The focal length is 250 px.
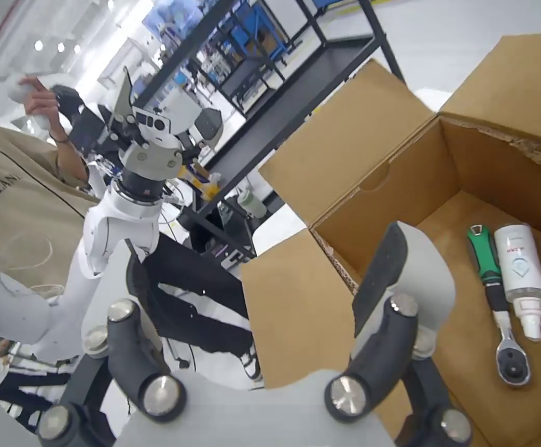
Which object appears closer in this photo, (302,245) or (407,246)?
(407,246)

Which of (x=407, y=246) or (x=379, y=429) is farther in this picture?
(x=407, y=246)

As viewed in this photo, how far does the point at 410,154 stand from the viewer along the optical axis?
343 millimetres

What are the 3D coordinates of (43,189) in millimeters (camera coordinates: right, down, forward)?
(-626, -90, 650)

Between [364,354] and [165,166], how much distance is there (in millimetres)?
336

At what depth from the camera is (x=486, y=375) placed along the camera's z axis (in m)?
0.277

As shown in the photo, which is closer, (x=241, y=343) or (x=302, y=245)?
(x=302, y=245)

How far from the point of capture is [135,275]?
0.307 feet

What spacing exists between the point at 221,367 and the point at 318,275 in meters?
1.263

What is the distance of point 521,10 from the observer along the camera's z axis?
1361 millimetres

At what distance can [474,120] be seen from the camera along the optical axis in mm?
277

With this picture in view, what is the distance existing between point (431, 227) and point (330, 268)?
221 mm

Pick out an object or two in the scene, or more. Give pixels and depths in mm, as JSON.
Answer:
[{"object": "box", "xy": [487, 162], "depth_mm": 301}]

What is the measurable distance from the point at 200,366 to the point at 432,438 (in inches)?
62.07

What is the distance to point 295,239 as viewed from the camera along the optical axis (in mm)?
364

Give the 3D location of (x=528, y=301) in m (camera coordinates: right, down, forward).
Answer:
(0.281, 0.087, 0.260)

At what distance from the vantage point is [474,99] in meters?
0.285

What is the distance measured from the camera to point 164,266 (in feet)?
2.914
